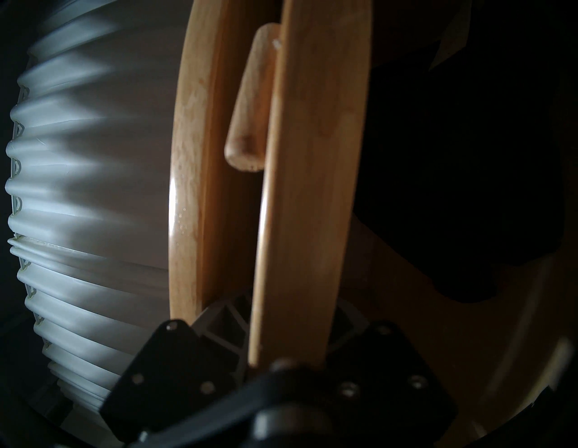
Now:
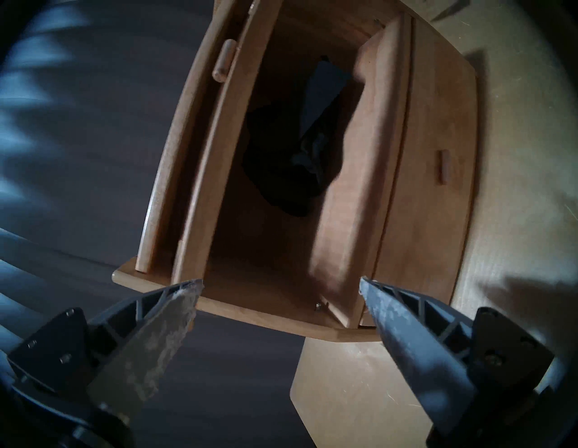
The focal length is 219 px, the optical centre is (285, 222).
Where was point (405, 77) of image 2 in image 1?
out of view
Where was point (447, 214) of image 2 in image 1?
out of view
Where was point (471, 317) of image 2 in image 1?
out of view
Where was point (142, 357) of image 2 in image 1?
on the gripper
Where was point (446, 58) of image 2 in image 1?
out of view
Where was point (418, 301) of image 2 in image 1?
on the gripper
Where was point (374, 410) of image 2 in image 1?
out of view
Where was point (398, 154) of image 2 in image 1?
out of view
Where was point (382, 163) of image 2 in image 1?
out of view
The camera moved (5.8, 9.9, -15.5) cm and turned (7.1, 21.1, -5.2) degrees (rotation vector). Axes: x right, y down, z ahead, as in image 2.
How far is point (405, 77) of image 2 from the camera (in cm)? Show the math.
In image 1: out of view, so can't triangulate
Depth ≈ 22.0 cm
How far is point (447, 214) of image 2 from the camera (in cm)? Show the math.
In image 1: out of view, so can't triangulate
Depth ≈ 24.6 cm
